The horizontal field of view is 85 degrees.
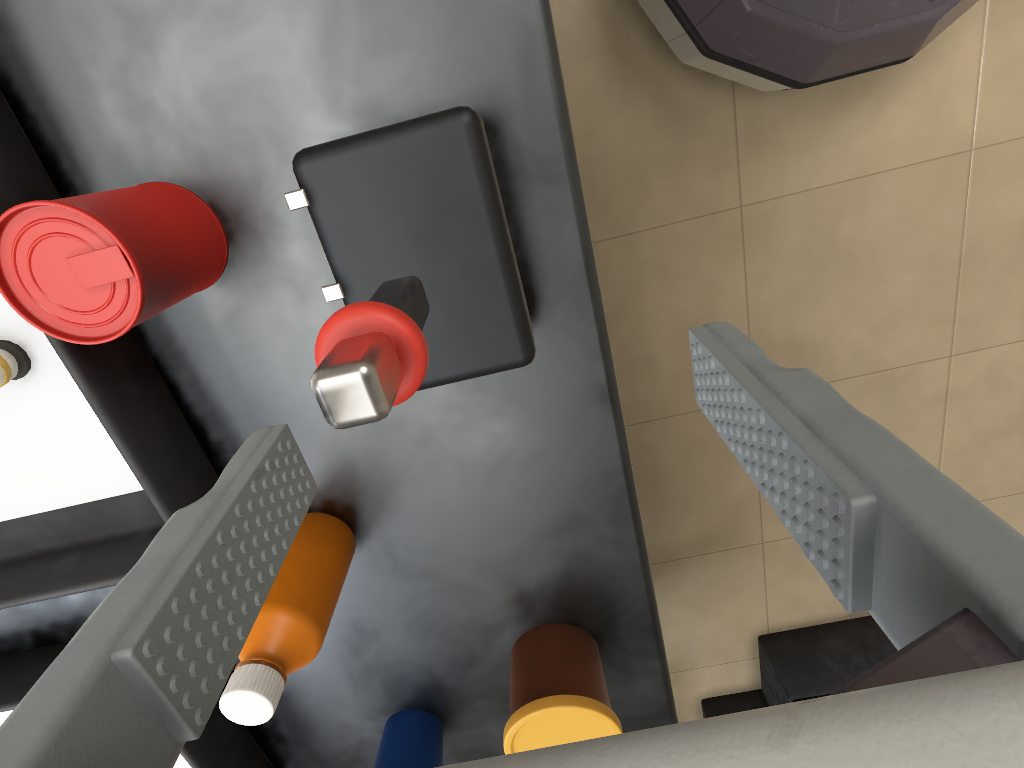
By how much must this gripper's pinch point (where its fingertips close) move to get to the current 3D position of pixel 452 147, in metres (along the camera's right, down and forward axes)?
(-0.022, -0.113, 0.103)

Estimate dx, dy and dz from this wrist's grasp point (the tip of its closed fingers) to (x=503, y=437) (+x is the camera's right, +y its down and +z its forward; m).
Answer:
(-0.001, 0.028, 0.224)

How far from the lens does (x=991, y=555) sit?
0.202 ft

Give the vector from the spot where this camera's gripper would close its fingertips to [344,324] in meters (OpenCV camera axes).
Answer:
(-0.043, -0.025, 0.015)

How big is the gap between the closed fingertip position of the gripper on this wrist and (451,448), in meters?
0.233

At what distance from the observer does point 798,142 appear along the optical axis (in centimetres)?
96.2

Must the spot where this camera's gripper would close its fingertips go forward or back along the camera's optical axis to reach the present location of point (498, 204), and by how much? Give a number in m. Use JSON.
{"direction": "forward", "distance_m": 0.117}

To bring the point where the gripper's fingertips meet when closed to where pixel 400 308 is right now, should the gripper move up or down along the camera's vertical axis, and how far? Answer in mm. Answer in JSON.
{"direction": "up", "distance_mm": 33}

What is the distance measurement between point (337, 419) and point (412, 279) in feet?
0.285

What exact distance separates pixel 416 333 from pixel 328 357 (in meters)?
0.027

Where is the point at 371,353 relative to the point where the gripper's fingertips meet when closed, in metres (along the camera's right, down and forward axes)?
(-0.032, -0.016, 0.001)

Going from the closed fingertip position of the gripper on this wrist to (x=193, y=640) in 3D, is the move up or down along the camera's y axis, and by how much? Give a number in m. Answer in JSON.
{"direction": "down", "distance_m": 0.036}

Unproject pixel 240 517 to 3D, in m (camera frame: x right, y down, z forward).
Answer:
(-0.057, 0.028, 0.116)

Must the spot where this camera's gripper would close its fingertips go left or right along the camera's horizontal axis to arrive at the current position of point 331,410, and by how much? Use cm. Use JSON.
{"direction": "left", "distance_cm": 4.2}

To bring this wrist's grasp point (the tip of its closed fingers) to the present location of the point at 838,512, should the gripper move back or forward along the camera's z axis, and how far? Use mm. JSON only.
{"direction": "back", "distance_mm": 68}

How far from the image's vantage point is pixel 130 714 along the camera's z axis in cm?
8.4

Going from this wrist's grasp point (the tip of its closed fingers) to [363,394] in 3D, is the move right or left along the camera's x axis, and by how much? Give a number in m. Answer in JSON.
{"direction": "left", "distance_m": 0.033}

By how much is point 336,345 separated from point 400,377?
20mm

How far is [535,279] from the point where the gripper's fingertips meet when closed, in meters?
0.193

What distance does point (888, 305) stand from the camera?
108.9 cm
